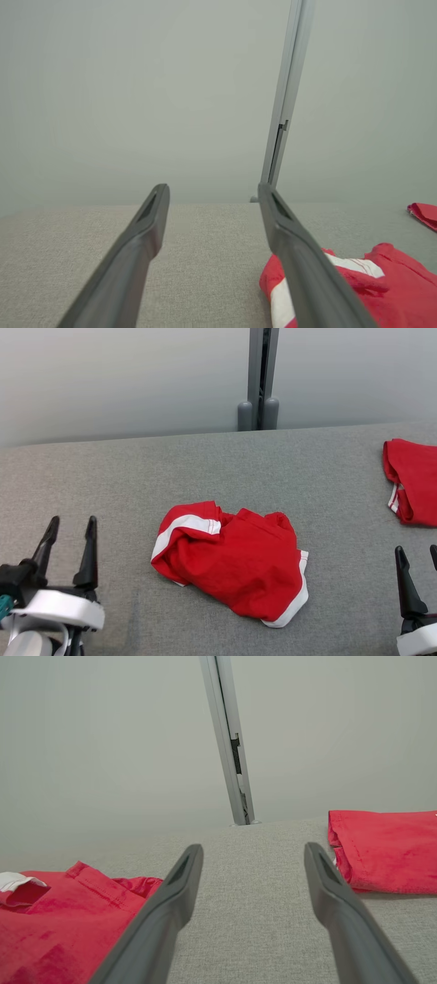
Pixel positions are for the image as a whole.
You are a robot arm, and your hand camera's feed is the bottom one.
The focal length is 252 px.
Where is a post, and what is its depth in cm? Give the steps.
Pixel: (225, 727)
Edge pixels: (214, 726), (239, 722)
Size in the image = √((239 - 214)² + (726 - 722)²) = 25 px
Actual size ≈ 7.0 cm
Distance from the camera = focal length · actual size / size in the image = 252 · 7.0 / 25 = 70.6 cm
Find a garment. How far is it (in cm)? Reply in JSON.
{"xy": [42, 926], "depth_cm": 19.4}
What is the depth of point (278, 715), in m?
0.646
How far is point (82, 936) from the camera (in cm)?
18.8
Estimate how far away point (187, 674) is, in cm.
61.1
